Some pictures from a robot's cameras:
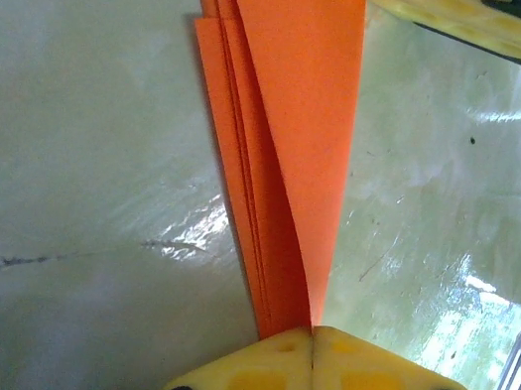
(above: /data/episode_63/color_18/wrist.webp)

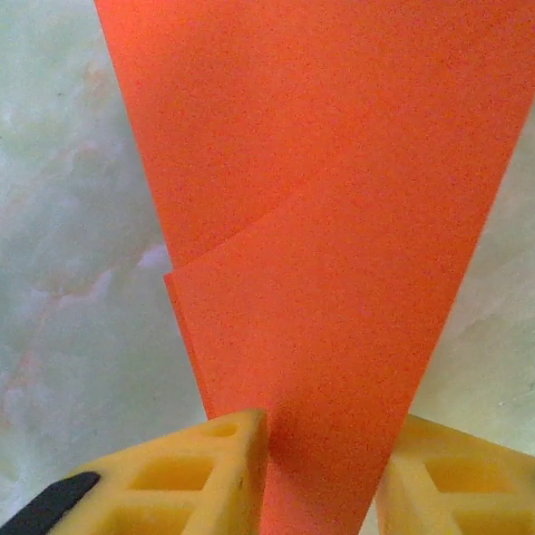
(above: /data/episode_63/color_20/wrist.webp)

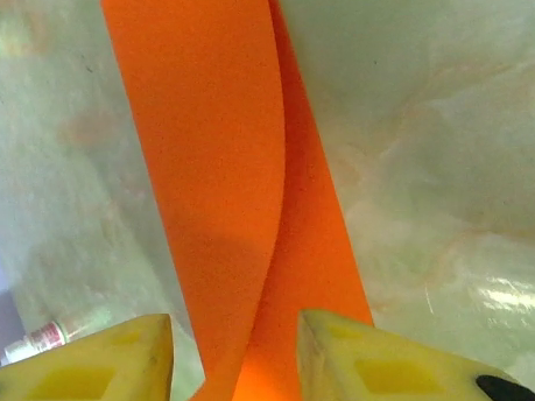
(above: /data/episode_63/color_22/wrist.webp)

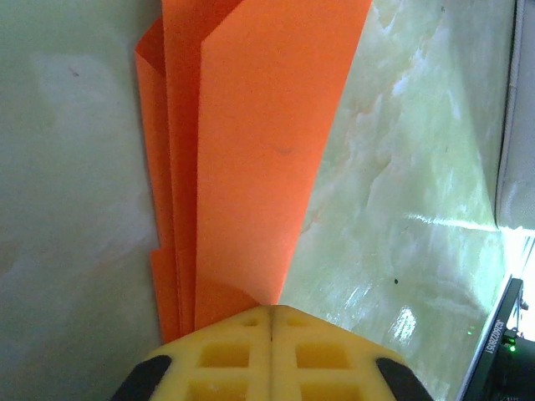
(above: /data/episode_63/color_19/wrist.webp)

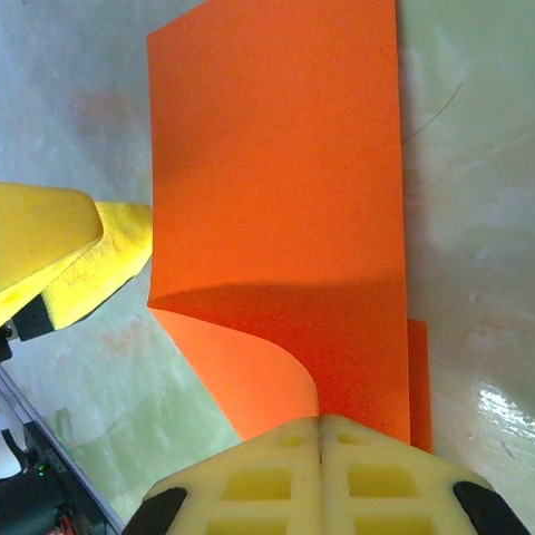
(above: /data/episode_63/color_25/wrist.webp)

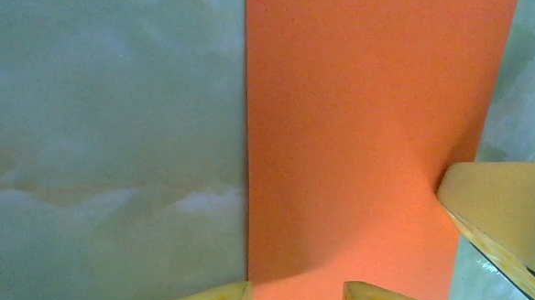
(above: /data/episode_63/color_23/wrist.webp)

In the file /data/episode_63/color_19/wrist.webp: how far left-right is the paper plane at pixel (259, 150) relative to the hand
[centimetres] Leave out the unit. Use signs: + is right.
-0.3
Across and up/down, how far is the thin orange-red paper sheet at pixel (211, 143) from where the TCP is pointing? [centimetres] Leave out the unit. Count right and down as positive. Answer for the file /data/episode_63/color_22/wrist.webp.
-0.7, -0.6
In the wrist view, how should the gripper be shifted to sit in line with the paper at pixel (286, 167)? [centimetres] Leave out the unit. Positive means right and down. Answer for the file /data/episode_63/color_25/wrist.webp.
-0.9, -4.5
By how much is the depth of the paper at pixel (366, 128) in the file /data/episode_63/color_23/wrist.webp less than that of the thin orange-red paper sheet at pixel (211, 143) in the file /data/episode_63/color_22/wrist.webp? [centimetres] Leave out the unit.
6.7
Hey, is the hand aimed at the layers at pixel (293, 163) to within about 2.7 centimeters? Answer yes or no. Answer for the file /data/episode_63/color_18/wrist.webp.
no
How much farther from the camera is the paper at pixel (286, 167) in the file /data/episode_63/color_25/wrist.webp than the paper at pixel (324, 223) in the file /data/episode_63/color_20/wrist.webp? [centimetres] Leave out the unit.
2.8
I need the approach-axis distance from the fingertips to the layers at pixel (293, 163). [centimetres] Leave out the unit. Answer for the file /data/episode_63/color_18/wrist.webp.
0.7
